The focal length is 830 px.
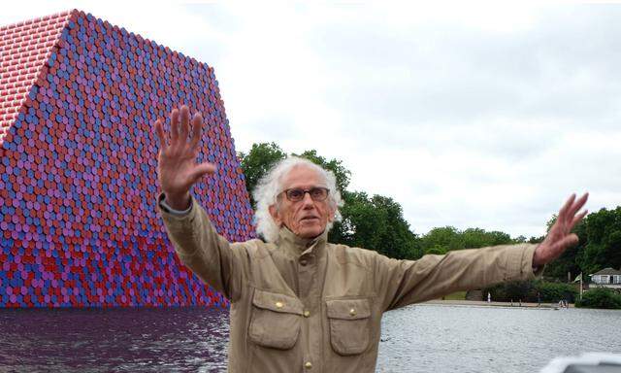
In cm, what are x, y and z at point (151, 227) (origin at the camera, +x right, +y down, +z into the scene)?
(-593, 154, 3103)

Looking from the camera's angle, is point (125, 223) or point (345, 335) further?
point (125, 223)

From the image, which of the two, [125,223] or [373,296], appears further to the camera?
[125,223]

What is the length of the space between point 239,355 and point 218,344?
562 inches

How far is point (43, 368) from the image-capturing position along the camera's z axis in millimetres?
11500

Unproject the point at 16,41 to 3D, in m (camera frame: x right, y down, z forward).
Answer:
(-10.41, -5.13, 29.34)

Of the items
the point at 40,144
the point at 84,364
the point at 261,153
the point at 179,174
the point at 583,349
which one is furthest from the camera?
the point at 261,153

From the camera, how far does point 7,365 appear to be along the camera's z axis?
1155 cm

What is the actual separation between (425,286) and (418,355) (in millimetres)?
15435

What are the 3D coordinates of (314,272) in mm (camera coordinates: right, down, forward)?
(15, 304, 2939)

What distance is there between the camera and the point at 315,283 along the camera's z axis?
2928 mm

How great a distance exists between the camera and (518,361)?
17297mm

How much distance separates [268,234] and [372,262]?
0.46 meters

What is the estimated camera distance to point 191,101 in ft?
116

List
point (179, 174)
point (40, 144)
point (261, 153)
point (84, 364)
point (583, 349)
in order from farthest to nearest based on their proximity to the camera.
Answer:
point (261, 153) > point (40, 144) > point (583, 349) > point (84, 364) > point (179, 174)

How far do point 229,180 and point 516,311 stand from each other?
24.2m

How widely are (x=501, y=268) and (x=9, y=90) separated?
26.6 metres

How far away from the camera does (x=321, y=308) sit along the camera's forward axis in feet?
9.53

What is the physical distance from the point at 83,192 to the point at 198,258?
2650 centimetres

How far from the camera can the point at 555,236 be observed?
2891mm

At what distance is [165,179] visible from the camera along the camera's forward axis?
8.84ft

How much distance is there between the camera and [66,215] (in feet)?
89.6

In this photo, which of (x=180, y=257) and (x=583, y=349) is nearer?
(x=180, y=257)
